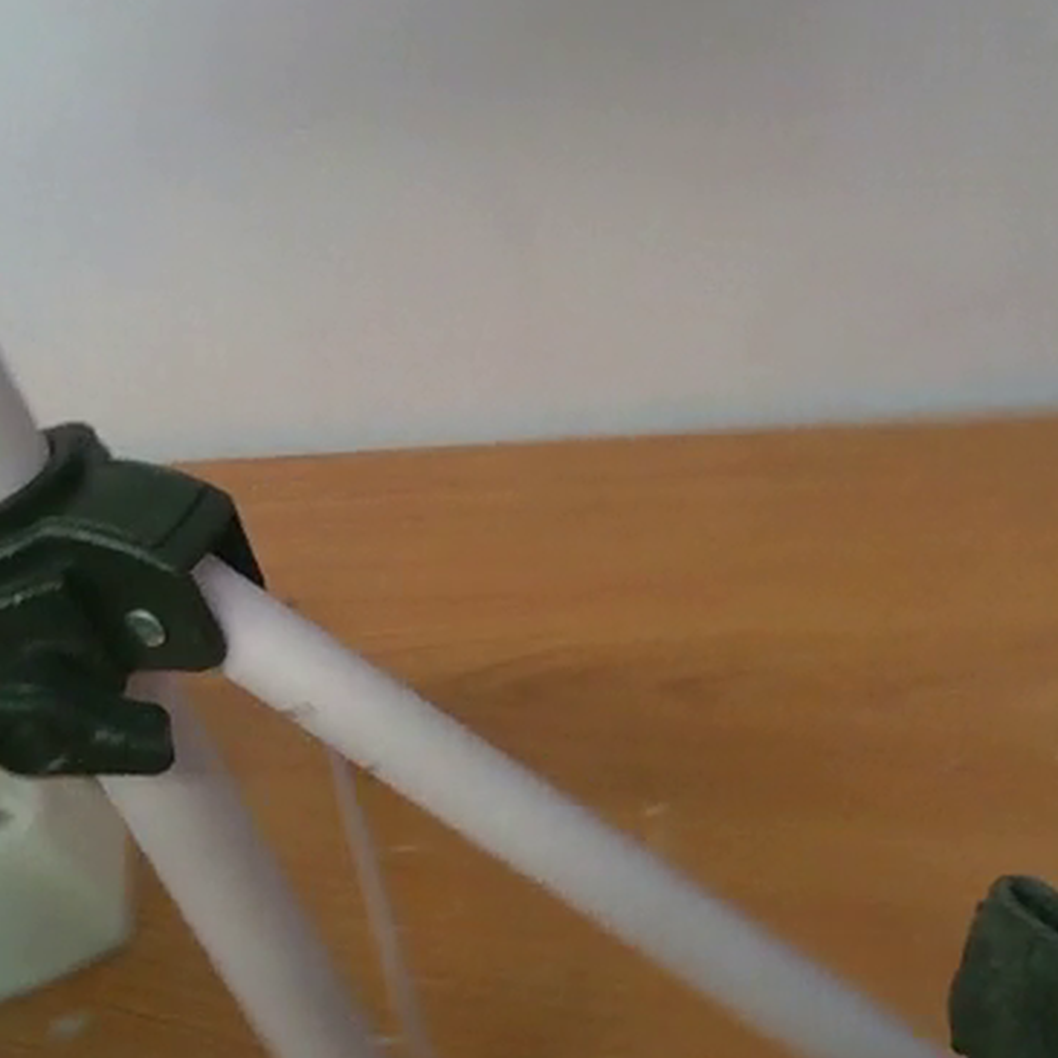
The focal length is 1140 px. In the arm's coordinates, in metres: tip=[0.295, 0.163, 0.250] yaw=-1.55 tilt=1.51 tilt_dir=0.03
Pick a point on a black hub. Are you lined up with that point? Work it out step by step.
Black hub: pixel (30, 601)
Spot straight below the gripper: below the image
Offset right in the image: about -0.052 m
Offset up in the image: about 0.057 m
Image right, in the arm's axes = (cos(yaw), sin(yaw)) = (cos(-1.55), sin(-1.55)) = (0.021, -1.000)
Image up, in the arm's axes = (-sin(yaw), cos(yaw)) = (1.000, 0.021)
Move = offset right * image right + offset up * image up = -0.052 * (0.021, -1.000) + 0.057 * (1.000, 0.021) = (0.056, 0.053) m
Target = tip + move = (0.295, 0.163) + (0.056, 0.053) = (0.351, 0.216) m
Length of the move = sqrt(0.056^2 + 0.053^2) = 0.077 m
Lined up (within 0.02 m)? 0.077 >= 0.02, so no
